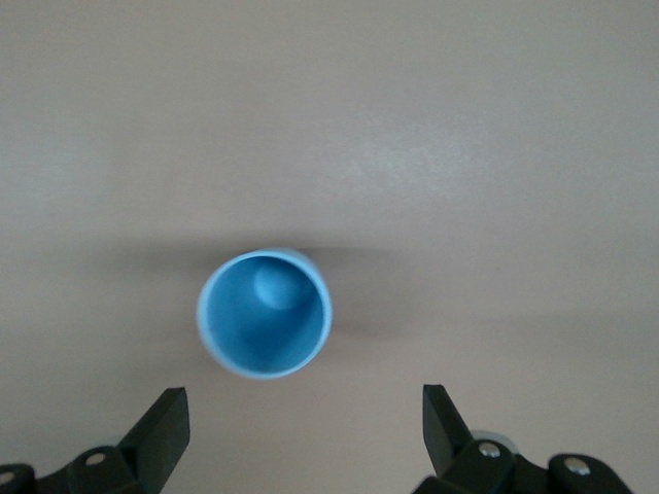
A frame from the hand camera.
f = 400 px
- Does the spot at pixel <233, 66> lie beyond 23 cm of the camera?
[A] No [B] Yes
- [B]
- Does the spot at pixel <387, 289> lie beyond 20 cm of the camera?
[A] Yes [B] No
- [A]
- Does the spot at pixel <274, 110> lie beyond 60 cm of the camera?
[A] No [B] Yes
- [A]
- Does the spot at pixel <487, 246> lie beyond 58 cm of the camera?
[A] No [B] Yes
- [A]
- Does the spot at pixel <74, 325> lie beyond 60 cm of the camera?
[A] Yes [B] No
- [B]
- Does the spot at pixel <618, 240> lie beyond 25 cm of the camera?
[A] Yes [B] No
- [A]
